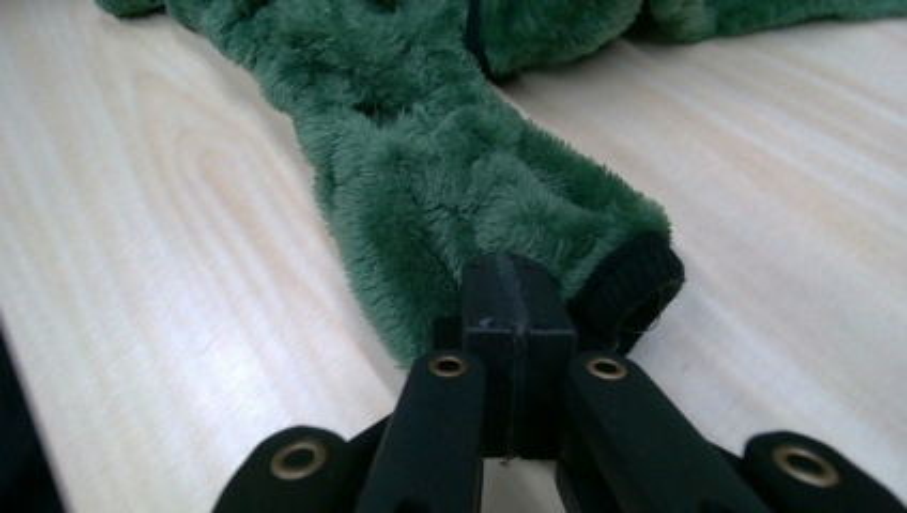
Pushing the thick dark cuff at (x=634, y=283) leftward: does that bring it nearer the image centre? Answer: yes
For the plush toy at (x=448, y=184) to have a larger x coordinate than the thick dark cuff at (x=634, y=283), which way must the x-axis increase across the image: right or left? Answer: left
